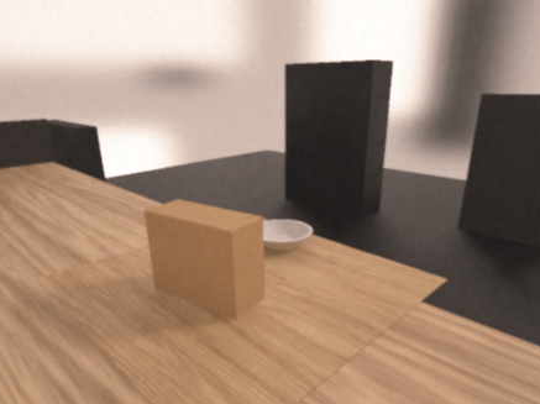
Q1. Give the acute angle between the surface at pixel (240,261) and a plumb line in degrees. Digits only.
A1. 0

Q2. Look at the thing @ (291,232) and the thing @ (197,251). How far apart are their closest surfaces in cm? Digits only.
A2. 10.1

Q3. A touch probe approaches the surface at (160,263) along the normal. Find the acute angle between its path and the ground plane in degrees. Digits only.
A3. 0

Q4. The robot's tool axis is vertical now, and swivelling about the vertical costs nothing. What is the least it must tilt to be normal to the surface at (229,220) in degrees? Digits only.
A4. 0

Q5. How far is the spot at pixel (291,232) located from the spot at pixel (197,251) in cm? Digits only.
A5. 24.4

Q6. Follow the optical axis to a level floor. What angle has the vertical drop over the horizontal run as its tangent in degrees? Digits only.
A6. 17

